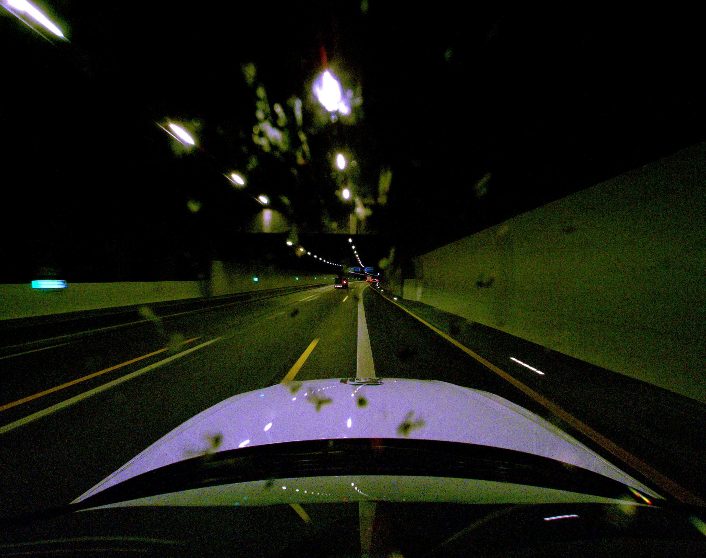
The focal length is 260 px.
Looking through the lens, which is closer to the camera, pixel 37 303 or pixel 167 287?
pixel 37 303

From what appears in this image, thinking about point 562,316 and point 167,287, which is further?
point 167,287

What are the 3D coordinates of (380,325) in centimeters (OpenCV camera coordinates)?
(71, 152, 845)

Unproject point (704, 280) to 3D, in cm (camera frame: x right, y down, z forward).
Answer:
(415, 4, 316)

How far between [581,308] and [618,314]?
0.74 metres

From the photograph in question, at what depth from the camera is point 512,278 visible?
23.5 ft

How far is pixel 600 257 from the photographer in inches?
178

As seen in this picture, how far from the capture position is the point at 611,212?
421cm

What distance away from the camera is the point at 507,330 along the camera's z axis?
7029mm

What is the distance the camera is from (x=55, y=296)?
11.0m

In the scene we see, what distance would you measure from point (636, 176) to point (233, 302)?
16.2 meters

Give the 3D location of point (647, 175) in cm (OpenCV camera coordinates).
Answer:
(392, -136, 358)

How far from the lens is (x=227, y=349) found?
579 cm

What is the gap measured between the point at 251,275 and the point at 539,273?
92.8 feet

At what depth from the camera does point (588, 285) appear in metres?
4.77

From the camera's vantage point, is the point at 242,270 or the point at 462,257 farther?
the point at 242,270

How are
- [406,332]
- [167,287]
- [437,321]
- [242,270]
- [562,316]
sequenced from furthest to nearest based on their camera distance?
1. [242,270]
2. [167,287]
3. [437,321]
4. [406,332]
5. [562,316]

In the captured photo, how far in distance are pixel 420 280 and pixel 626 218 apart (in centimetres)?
1353

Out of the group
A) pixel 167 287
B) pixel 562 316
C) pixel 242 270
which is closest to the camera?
pixel 562 316

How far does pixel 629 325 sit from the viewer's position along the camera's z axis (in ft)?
13.0

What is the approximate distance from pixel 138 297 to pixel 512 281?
18.4 m

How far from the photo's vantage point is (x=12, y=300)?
379 inches

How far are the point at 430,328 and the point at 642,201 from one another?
5.32 m
